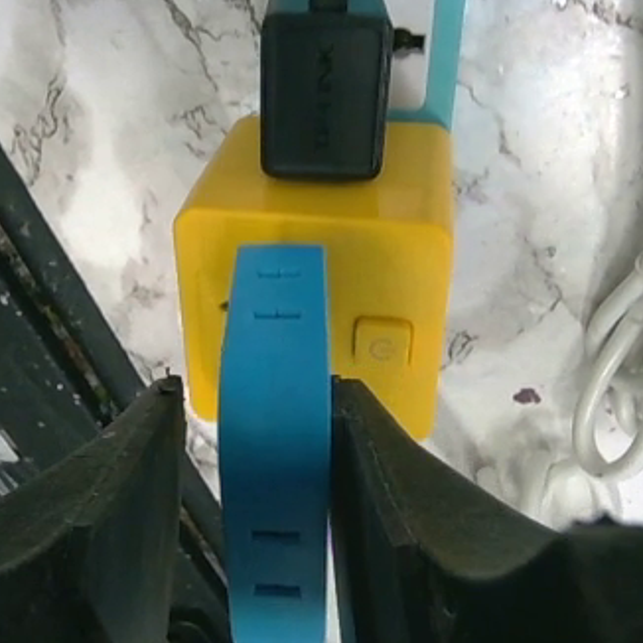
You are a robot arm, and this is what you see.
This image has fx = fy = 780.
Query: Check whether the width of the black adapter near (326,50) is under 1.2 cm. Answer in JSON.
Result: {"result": false}
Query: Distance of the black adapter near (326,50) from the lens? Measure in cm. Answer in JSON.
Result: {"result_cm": 15.1}
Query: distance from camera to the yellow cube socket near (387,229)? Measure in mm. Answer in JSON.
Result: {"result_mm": 156}
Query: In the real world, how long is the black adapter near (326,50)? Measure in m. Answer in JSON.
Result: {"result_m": 0.036}
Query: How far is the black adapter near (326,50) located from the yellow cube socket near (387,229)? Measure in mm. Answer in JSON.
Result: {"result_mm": 37}
